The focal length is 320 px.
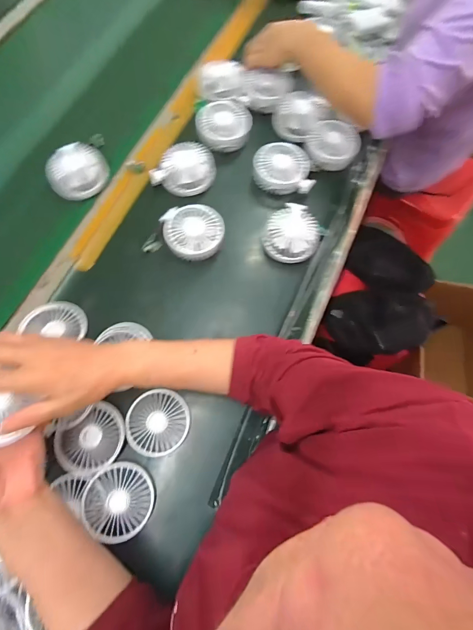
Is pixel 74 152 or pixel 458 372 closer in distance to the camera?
pixel 74 152

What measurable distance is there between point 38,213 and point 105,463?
46.7 cm

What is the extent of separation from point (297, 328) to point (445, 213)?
0.72m

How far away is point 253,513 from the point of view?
0.938 feet

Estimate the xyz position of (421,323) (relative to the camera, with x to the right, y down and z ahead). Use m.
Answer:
(0.425, 0.021, 0.734)

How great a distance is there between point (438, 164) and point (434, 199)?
169mm

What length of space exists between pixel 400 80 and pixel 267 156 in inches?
8.57

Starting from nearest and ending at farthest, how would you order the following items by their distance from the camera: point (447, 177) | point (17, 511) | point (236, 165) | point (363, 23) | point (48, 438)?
point (17, 511), point (48, 438), point (236, 165), point (363, 23), point (447, 177)

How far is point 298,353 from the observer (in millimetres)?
380

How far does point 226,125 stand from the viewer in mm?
583

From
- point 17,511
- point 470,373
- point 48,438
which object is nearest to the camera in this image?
point 17,511

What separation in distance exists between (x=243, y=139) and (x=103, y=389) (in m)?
0.51

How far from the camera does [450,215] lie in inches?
36.33

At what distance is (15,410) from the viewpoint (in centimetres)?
32.3

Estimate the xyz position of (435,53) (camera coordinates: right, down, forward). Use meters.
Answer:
(0.280, -0.368, 0.446)

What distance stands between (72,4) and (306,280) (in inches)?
35.55

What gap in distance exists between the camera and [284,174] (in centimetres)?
56.4

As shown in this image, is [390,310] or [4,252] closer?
[4,252]

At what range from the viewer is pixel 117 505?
413 mm

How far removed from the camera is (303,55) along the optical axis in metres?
0.53

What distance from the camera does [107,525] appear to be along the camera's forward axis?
40.5 centimetres

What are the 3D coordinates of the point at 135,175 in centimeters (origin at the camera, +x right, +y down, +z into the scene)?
(-18.1, -24.9, 56.8)

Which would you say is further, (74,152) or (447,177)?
(447,177)
